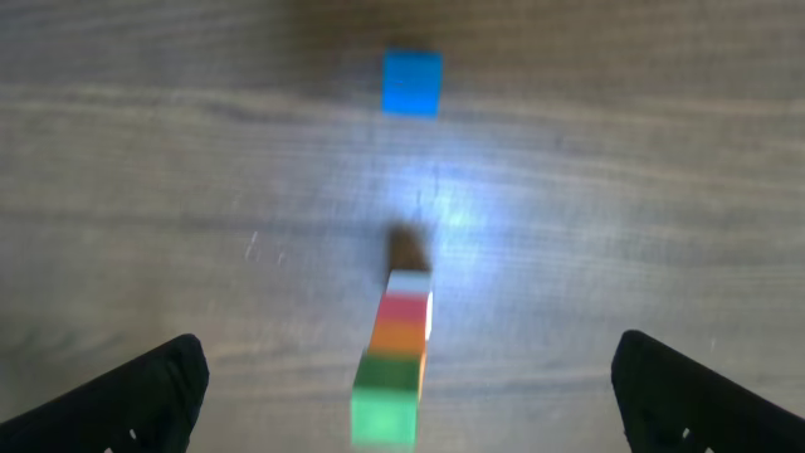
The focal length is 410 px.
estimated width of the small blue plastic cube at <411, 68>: 1.0 inches
